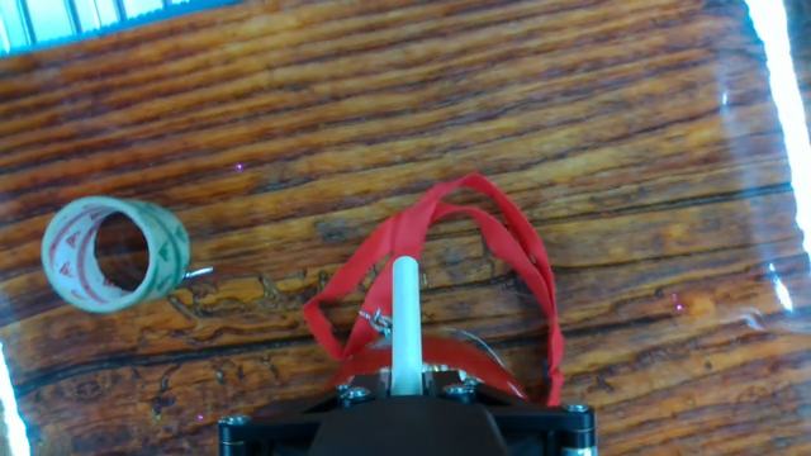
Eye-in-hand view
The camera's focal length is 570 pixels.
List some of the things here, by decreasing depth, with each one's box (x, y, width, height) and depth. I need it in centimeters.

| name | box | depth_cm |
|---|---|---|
| red ribbon | [303, 174, 261, 233] | 47.1 |
| tape roll | [42, 196, 148, 117] | 45.2 |

